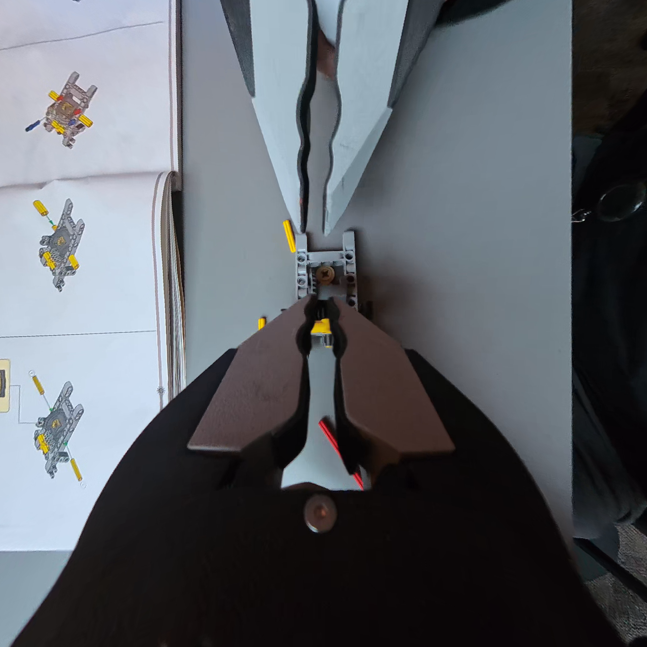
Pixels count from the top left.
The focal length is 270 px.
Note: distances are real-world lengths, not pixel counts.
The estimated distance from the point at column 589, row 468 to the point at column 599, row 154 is 31.2 centimetres.
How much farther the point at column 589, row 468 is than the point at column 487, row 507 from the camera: 20.6 centimetres.
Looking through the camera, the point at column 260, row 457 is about 6.5 centimetres away.
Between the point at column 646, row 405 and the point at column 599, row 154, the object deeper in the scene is the point at column 599, row 154.
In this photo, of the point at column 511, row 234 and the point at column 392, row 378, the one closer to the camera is the point at column 392, row 378.
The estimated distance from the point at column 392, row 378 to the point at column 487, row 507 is 3.7 centimetres.
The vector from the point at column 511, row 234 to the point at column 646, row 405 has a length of 18.8 centimetres.
